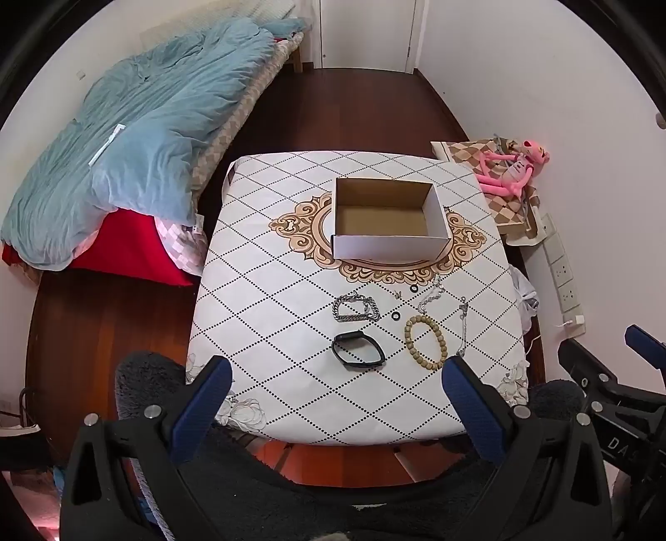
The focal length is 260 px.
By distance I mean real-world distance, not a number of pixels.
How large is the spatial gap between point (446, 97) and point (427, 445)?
199.7 centimetres

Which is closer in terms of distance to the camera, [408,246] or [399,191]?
[408,246]

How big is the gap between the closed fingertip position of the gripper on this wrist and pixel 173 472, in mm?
99

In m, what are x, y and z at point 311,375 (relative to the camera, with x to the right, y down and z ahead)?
(-0.033, 0.132, 0.345)

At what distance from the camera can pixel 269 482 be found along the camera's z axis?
25.2 centimetres

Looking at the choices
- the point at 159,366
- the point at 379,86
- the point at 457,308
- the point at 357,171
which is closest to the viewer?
the point at 159,366

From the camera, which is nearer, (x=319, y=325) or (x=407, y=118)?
(x=319, y=325)

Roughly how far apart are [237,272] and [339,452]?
60.9 centimetres

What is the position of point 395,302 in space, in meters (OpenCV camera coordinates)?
(0.093, 0.031, 0.390)

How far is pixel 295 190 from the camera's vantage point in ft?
1.589

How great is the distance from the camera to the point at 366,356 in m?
0.357

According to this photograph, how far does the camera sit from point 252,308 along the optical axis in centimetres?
38.4

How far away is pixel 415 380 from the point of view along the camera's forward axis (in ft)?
1.119

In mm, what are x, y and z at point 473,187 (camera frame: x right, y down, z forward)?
(322, -223, 501)

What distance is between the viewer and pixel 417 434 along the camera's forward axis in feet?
1.011

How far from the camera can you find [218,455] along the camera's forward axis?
0.822ft

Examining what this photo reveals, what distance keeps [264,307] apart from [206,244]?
316mm

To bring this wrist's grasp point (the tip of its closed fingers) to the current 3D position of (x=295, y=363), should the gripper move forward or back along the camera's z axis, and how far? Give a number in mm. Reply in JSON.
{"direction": "forward", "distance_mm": 221}

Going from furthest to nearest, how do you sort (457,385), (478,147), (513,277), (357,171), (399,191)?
(478,147)
(513,277)
(357,171)
(399,191)
(457,385)

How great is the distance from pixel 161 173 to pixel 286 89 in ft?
5.684

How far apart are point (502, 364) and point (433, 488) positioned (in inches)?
8.92

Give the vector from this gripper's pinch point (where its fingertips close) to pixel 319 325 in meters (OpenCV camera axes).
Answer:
(-0.022, 0.028, 0.245)

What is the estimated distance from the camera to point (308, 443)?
31.0 centimetres

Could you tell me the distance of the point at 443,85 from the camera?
1311 millimetres

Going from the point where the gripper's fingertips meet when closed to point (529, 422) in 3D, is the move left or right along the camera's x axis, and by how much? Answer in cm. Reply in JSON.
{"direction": "right", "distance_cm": 6.3}

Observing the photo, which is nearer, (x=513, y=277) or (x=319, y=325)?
(x=319, y=325)

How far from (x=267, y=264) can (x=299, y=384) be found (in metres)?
0.201
